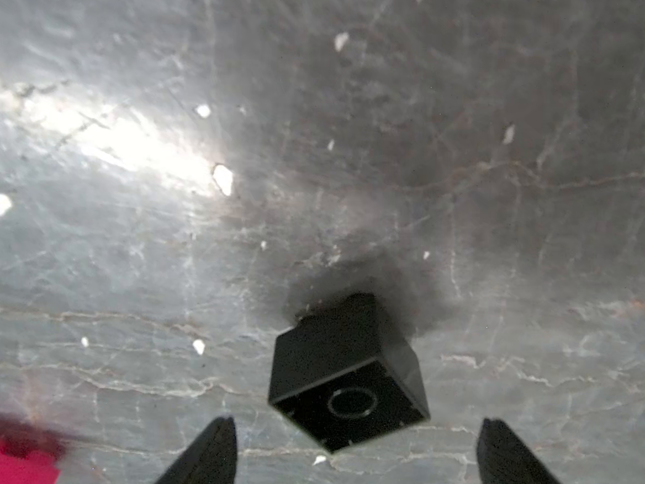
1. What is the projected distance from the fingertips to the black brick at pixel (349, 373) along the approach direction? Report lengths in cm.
0.8 centimetres
